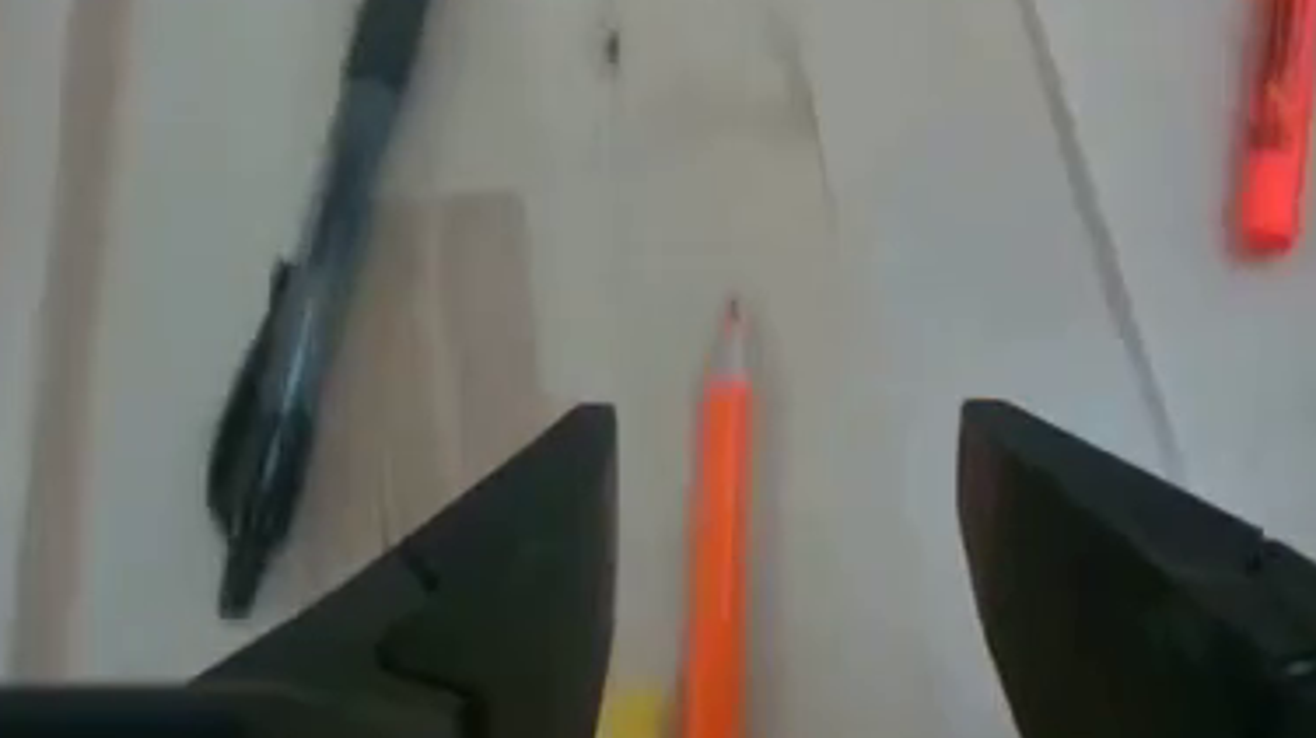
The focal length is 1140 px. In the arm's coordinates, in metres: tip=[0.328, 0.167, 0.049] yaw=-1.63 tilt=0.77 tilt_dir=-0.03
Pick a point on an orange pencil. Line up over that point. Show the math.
Orange pencil: at (712, 557)
Going straight down, the gripper lands at: (762, 547)
Offset right in the picture ≈ -0.007 m
Offset up in the picture ≈ -0.001 m
Picture right, in the arm's axes = (cos(yaw), sin(yaw)) = (cos(-1.63), sin(-1.63)) = (-0.059, -0.998)
Picture up, in the arm's axes = (-sin(yaw), cos(yaw)) = (0.998, -0.059)
Move = offset right * picture right + offset up * picture up = -0.007 * (-0.059, -0.998) + (-0.001) * (0.998, -0.059) = (-0.001, 0.007) m
New position = tip + move = (0.328, 0.167) + (-0.001, 0.007) = (0.327, 0.174) m
Distance to move = sqrt((-0.001)^2 + 0.007^2) = 0.007 m
Lined up to begin with (within 0.02 m)? 0.007 < 0.02, so yes
